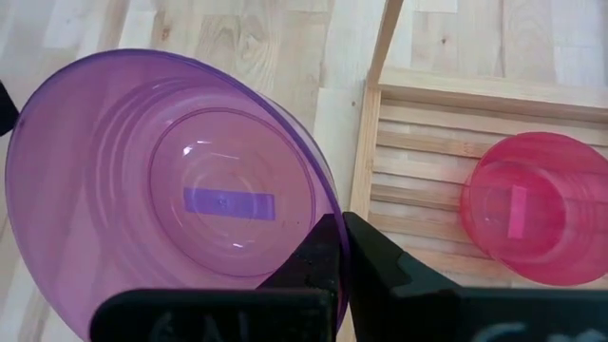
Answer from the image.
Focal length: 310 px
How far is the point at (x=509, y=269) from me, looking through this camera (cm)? About 26.7 cm from the camera.
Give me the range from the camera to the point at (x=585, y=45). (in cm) I'd estimate 30.7 cm.
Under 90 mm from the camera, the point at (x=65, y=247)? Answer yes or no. No.
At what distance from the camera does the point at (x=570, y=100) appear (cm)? Approximately 27.2 cm.
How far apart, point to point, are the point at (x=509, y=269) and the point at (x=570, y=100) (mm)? Roughly 161 mm.
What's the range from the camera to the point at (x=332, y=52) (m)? The camera is 0.328 m from the point at (x=332, y=52).
